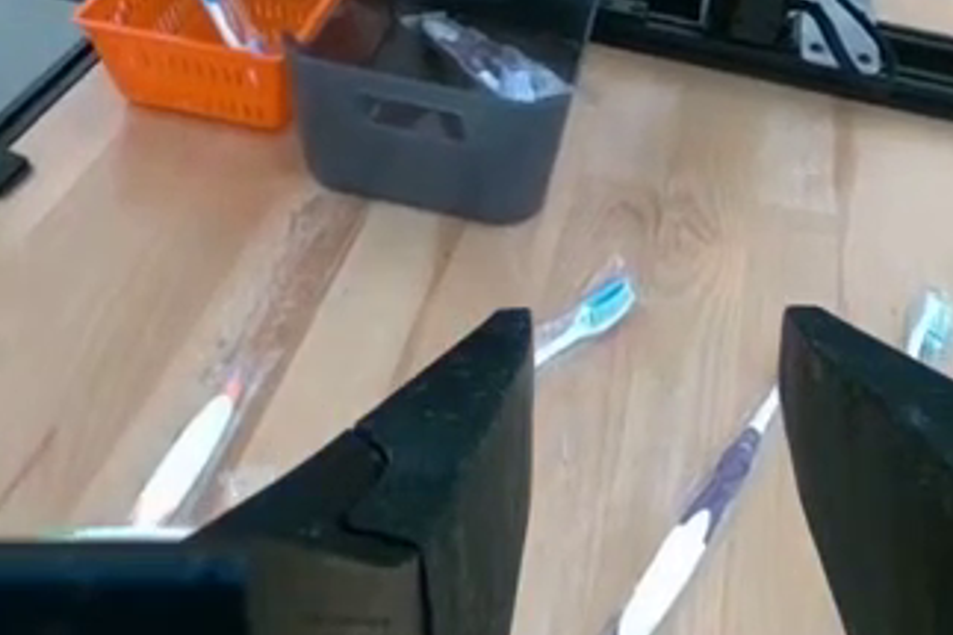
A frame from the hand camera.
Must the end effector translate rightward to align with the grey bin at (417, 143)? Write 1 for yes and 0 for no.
0

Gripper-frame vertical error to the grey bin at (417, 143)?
down by 0.084 m

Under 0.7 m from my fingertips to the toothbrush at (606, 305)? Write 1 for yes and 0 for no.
1

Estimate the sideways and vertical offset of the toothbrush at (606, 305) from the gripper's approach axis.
right by 0.007 m, down by 0.147 m

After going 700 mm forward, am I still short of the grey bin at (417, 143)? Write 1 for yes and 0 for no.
0

